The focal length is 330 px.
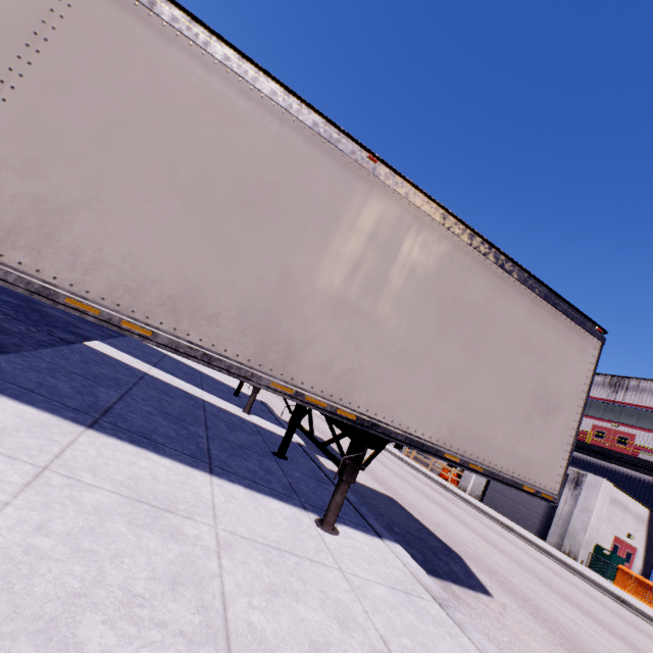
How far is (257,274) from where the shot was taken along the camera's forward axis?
3.21 metres

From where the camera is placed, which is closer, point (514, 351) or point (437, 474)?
point (514, 351)

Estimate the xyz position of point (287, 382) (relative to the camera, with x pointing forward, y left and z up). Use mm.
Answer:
(3309, 398, -563)

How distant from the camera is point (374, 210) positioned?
12.1 feet

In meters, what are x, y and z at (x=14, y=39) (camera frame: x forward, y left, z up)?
(2.52, 2.40, 2.21)

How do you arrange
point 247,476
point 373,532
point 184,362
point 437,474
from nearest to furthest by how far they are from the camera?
point 247,476 → point 373,532 → point 184,362 → point 437,474

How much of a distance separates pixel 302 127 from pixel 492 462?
4.71 m

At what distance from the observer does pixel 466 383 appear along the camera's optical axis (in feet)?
13.8

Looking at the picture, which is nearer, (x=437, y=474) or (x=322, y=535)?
(x=322, y=535)

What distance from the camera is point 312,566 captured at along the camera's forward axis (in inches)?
109

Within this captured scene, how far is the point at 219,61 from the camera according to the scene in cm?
307

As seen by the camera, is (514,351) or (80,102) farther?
(514,351)

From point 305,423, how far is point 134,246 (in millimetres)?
14135

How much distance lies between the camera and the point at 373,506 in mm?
7129

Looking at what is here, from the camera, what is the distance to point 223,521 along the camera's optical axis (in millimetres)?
2701

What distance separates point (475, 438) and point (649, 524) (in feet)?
90.7

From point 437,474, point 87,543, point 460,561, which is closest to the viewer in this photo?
point 87,543

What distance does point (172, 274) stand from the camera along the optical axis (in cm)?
293

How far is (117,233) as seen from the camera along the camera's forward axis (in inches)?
109

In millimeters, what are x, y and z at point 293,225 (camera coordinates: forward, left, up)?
(3342, 339, 1029)

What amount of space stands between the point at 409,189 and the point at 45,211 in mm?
3566

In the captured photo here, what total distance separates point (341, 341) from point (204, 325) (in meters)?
1.40

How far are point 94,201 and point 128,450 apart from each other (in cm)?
221
